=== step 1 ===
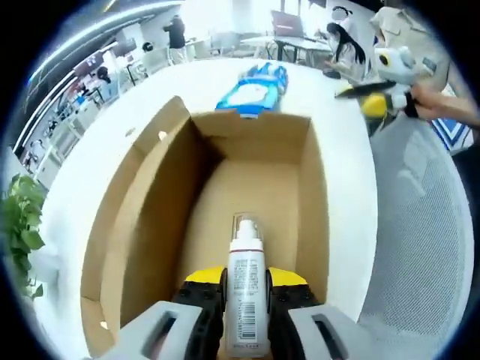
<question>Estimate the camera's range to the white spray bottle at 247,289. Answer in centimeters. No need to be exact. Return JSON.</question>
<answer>{"value_cm": 9}</answer>
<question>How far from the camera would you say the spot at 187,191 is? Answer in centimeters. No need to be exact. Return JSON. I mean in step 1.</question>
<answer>{"value_cm": 20}</answer>
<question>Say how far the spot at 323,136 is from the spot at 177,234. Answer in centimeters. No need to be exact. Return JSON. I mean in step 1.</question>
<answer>{"value_cm": 31}</answer>
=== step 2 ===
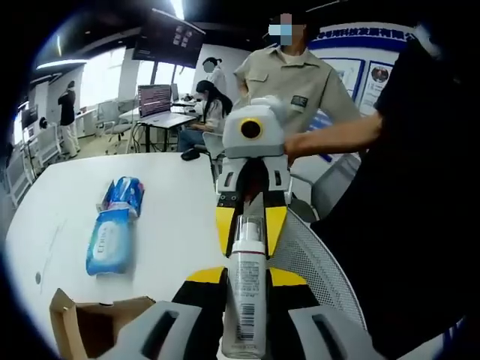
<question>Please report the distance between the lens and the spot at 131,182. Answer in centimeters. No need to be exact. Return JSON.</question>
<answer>{"value_cm": 37}</answer>
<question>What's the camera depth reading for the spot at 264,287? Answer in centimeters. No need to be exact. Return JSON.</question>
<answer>{"value_cm": 9}</answer>
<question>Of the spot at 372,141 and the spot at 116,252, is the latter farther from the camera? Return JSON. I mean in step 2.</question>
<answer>{"value": false}</answer>
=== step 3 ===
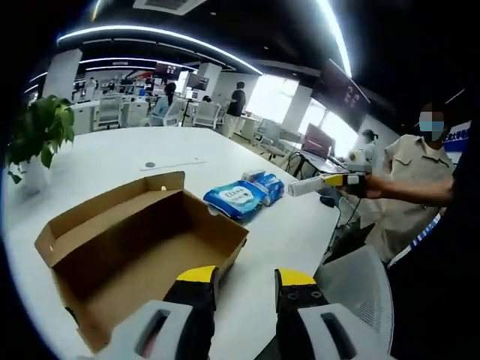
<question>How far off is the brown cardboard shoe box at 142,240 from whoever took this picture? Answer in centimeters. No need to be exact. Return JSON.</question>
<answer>{"value_cm": 23}</answer>
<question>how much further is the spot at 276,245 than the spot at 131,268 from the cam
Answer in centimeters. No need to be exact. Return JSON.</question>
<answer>{"value_cm": 19}</answer>
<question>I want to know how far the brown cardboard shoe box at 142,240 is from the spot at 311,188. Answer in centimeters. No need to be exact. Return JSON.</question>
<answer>{"value_cm": 37}</answer>
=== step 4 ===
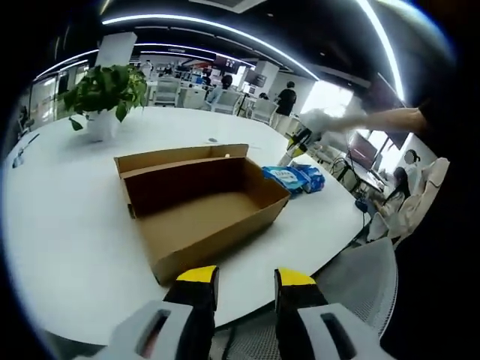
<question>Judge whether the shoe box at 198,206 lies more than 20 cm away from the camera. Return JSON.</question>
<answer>{"value": true}</answer>
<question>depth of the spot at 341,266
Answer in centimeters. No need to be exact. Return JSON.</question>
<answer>{"value_cm": 32}</answer>
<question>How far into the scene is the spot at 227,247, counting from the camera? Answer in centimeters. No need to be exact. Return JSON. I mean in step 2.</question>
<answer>{"value_cm": 14}</answer>
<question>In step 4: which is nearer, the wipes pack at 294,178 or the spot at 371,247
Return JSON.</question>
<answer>{"value": "spot at 371,247"}</answer>
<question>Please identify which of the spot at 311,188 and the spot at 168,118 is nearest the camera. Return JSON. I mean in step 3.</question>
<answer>{"value": "spot at 311,188"}</answer>
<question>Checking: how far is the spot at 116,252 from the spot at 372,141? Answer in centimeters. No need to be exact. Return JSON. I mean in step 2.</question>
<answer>{"value_cm": 61}</answer>
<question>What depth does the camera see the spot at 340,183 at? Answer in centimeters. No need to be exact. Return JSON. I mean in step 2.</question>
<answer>{"value_cm": 89}</answer>
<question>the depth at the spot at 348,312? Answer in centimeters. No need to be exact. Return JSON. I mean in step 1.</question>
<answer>{"value_cm": 13}</answer>
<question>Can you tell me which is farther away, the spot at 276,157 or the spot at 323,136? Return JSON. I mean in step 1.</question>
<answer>{"value": "spot at 323,136"}</answer>
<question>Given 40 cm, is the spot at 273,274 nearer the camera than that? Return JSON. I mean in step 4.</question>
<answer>{"value": true}</answer>
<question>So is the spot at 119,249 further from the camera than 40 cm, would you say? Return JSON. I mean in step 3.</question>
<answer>{"value": false}</answer>
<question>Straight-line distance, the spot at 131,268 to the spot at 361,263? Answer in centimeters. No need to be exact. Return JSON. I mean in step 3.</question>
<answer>{"value_cm": 46}</answer>
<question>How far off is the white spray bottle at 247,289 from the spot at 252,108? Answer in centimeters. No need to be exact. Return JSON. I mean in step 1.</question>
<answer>{"value_cm": 28}</answer>
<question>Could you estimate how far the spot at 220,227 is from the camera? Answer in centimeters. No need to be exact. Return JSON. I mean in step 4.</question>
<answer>{"value_cm": 31}</answer>
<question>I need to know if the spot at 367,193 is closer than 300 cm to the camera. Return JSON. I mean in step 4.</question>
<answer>{"value": true}</answer>
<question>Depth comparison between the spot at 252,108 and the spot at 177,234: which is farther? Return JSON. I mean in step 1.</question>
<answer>{"value": "spot at 252,108"}</answer>
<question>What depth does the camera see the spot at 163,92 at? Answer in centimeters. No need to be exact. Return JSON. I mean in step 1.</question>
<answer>{"value_cm": 44}</answer>
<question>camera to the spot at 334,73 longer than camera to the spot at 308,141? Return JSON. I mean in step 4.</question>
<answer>{"value": true}</answer>
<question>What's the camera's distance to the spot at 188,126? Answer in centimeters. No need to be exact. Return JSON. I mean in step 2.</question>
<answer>{"value_cm": 164}</answer>
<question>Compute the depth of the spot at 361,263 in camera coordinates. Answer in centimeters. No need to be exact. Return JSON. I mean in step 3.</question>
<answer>{"value_cm": 26}</answer>
